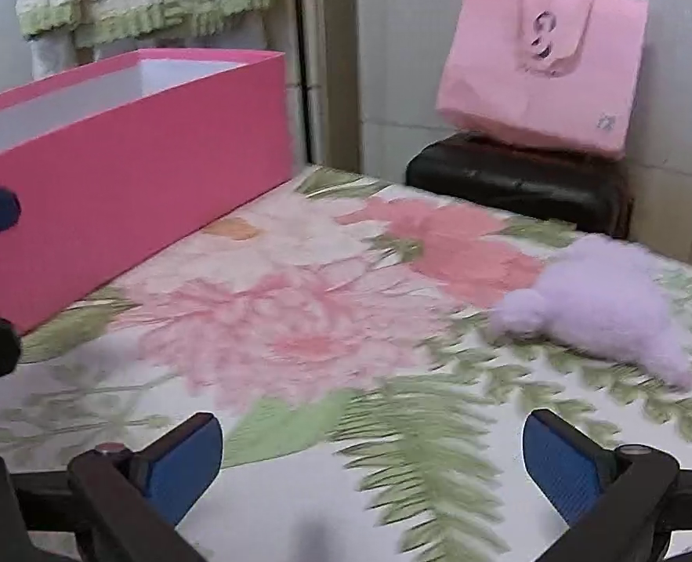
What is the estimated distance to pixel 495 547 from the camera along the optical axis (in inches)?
7.57

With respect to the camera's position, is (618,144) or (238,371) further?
(618,144)

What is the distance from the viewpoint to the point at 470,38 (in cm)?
89.2

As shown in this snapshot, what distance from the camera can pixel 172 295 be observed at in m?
0.35

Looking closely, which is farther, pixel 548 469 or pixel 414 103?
pixel 414 103

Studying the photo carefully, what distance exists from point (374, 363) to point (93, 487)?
218 mm

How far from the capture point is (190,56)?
1.666 feet

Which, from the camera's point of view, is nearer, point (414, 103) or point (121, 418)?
point (121, 418)

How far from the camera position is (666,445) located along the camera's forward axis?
0.23 metres

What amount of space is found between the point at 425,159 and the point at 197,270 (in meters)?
0.64

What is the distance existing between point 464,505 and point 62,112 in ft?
1.61

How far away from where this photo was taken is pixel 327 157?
142.9 centimetres

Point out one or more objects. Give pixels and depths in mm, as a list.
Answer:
- bed (283, 329): 316 mm
- plush toy (606, 310): 270 mm
- pink box (103, 181): 338 mm

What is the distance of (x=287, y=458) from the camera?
23.7 centimetres

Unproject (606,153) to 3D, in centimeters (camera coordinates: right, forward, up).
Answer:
(39.5, 81.5, 19.7)

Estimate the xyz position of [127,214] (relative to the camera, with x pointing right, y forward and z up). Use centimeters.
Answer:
(-14.3, 36.3, 4.4)

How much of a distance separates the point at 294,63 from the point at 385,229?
1.06 m

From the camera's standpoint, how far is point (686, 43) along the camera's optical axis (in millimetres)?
787
